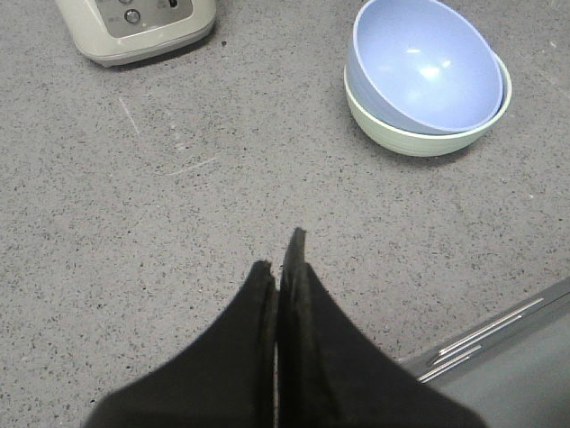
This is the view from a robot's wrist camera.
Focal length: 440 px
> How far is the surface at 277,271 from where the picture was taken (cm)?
I'd estimate 33.8 centimetres.
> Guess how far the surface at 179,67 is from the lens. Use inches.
Depth: 18.1 inches.
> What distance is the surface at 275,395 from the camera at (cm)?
It's roughly 10.1 centimetres from the lens.
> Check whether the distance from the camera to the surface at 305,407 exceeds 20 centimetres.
No
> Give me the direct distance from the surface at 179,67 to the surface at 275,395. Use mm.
422 millimetres or so.
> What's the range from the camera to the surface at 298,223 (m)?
Around 0.357 metres.
